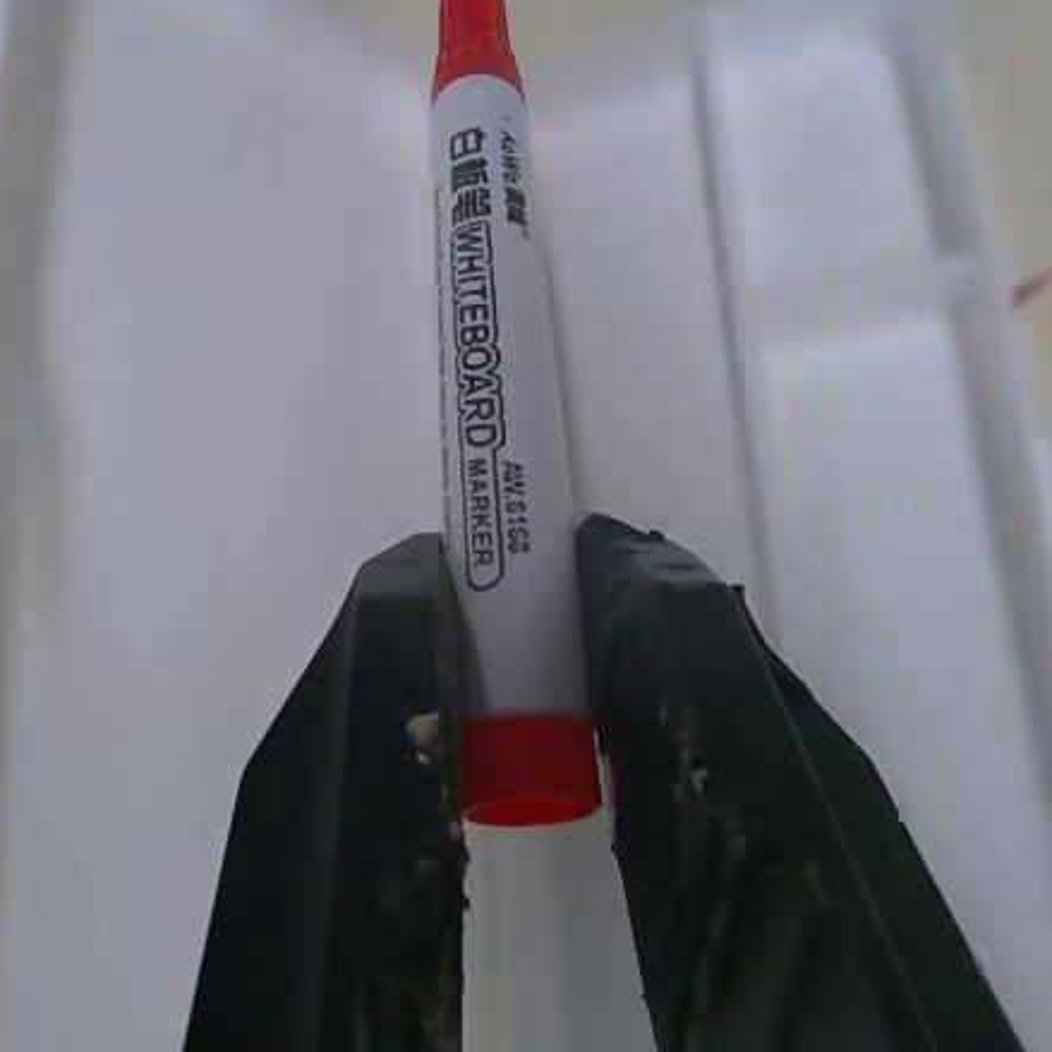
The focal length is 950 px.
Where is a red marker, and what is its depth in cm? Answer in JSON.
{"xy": [487, 382], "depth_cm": 10.2}
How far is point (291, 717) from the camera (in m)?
0.07
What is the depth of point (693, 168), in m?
0.18
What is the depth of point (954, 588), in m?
0.14
